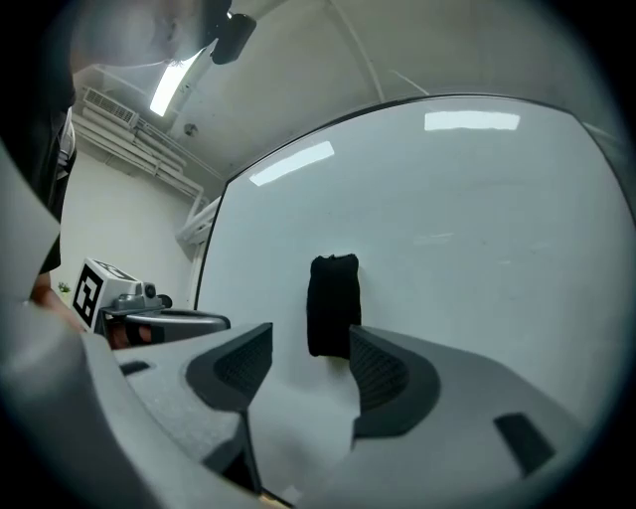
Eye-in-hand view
quick q: the point located at column 334, row 304 farther from cam than pixel column 215, row 135? Write 1 for yes and 0 for no.
0
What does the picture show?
A gripper's open jaws face a black object on a large white surface, with part of a person and another device at the left.
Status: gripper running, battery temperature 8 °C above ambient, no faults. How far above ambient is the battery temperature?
The battery is 8 °C above ambient.
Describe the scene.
A fisheye view looks past two grey gripper jaws with dark textured pads toward a large, glossy white surface with a dark frame. A black, soft-looking object rests against the surface between the jaws. On the left, part of a person is visible along with another device carrying a black-and-white marker cube, with white pipes and a ceiling light behind.
